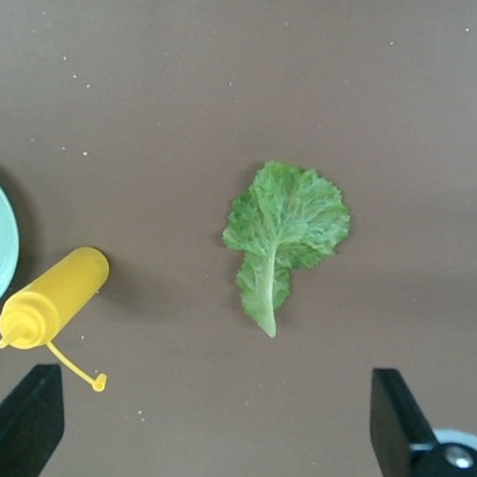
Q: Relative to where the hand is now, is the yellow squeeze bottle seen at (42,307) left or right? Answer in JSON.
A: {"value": "left"}
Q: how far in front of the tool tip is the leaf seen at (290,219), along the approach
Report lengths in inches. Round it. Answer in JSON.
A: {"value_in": 14}
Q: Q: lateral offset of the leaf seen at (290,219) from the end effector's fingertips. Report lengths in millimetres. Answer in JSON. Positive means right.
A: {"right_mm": 48}
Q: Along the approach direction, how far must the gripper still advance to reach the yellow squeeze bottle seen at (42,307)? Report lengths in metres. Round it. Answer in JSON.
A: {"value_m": 0.25}
